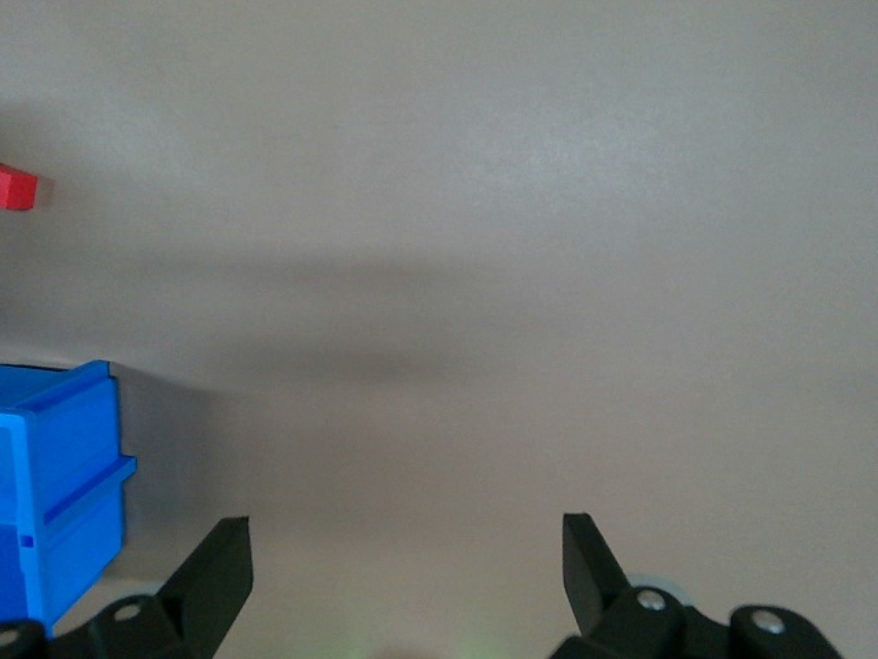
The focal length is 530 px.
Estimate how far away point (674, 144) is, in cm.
49.9
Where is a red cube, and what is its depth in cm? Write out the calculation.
Location: (15, 187)
Endpoints: (19, 170), (19, 210)
Size in the image = 210 - 170 = 40 px
Real size ~ 4.0 cm
Depth = focal length * real size / size in the image = 530 * 4.0 / 40 = 53.0 cm
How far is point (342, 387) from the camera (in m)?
0.583
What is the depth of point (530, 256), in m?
0.534
